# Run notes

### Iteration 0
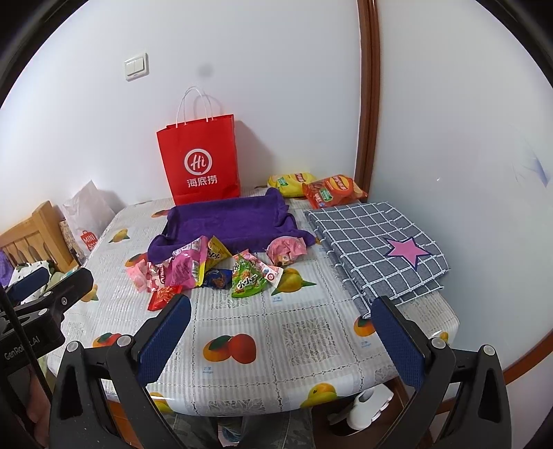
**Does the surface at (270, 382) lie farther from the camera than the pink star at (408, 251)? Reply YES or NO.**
NO


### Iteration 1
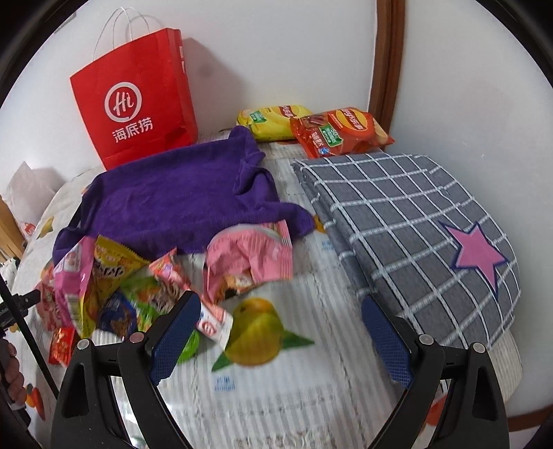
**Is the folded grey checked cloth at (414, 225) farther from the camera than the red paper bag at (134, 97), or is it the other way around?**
red paper bag

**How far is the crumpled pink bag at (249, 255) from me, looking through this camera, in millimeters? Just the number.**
162

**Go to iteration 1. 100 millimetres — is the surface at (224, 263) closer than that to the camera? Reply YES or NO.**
NO

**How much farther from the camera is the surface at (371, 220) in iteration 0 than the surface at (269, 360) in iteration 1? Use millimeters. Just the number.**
381

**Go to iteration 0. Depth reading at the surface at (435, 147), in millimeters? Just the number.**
413

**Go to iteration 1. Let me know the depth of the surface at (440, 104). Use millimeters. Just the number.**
287

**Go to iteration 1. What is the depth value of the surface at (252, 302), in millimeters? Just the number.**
183

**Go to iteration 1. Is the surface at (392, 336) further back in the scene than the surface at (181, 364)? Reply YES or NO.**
NO

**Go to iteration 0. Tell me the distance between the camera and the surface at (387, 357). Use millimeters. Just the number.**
259

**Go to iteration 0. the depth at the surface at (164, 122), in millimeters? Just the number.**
558

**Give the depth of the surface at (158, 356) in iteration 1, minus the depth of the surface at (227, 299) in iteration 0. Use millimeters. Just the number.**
-299

